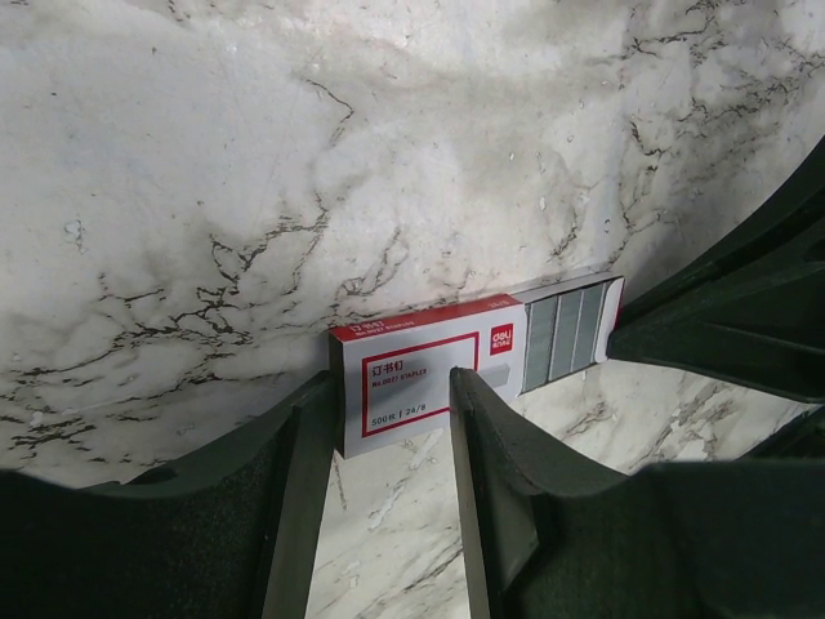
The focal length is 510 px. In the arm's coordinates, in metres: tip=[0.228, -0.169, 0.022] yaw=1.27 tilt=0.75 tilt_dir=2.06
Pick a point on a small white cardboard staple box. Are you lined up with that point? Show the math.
Small white cardboard staple box: pixel (391, 364)
Where the gripper would land if it went straight down: (389, 376)
Error right in the picture ≈ 0.001 m
Error up in the picture ≈ 0.004 m
Picture right, in the arm's axes = (cos(yaw), sin(yaw)) = (cos(1.27), sin(1.27)) = (0.296, 0.955)
Picture up, in the arm's axes = (-sin(yaw), cos(yaw)) = (-0.955, 0.296)
Move = error right · picture right + error up · picture up = 0.001 · (0.296, 0.955) + 0.004 · (-0.955, 0.296) = (-0.004, 0.002) m
New position = tip + move = (0.228, -0.169) + (-0.004, 0.002) = (0.224, -0.167) m
Length of the move = √((-0.004)² + 0.002²) = 0.004 m
Lined up (within 0.02 m)? 0.004 < 0.02, so yes
